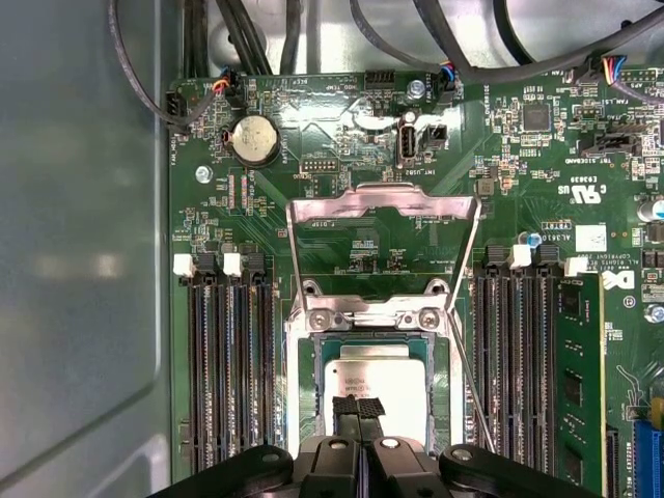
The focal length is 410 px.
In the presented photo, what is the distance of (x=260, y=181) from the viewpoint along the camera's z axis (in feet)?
0.598

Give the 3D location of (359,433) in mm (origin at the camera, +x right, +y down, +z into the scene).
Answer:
(9, 56, 128)

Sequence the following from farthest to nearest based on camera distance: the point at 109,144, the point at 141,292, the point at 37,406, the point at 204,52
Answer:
1. the point at 204,52
2. the point at 141,292
3. the point at 109,144
4. the point at 37,406

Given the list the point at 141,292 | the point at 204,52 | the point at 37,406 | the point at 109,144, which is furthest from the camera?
the point at 204,52

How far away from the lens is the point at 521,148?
17.8 centimetres

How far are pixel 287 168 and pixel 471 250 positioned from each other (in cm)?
8.8

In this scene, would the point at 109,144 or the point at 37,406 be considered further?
the point at 109,144

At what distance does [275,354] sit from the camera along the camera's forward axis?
180 millimetres

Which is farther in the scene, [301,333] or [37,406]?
[301,333]

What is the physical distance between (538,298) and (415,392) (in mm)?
66

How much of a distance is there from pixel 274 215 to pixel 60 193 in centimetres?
8.3

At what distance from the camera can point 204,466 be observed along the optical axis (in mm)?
180

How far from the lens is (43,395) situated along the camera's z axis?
0.361 feet

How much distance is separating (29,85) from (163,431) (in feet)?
0.466

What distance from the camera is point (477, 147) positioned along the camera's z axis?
0.179 meters

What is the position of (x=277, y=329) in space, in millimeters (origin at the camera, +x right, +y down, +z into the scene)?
(-24, 33, 180)

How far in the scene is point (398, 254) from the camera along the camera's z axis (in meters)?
0.179

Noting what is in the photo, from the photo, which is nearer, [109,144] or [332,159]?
[109,144]

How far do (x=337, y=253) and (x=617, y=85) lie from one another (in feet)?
0.425

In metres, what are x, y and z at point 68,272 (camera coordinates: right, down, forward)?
(-0.078, 0.005, 0.121)

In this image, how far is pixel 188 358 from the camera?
0.180 m

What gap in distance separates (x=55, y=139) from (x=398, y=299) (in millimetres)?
130

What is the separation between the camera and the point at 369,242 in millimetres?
180
